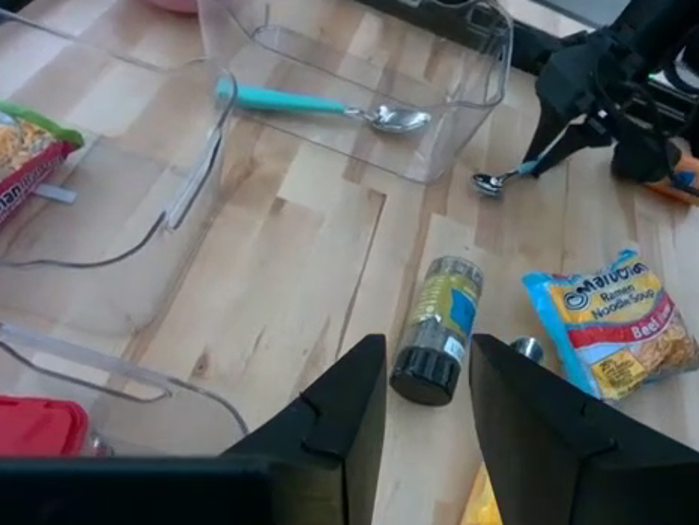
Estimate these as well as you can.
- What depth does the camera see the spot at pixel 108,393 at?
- Depth: 30.3 centimetres.
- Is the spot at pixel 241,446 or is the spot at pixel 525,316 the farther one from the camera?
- The spot at pixel 525,316, I'd say.
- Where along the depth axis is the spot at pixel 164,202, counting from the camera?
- It's roughly 38.2 centimetres from the lens.
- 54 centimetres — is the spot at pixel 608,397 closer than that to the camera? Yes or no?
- Yes
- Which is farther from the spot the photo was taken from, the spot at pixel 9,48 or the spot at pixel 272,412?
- The spot at pixel 9,48 is more distant.
